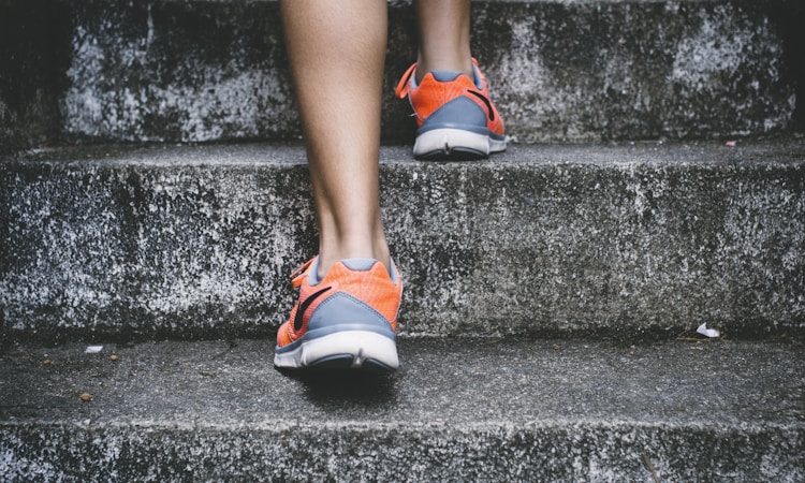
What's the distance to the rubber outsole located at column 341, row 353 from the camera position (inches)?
around 25.2 in
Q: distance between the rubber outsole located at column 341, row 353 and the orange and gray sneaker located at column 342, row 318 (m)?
around 0.028 m
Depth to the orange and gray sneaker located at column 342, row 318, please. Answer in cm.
around 64.7 cm
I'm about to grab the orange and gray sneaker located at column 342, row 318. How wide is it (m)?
around 0.103 m
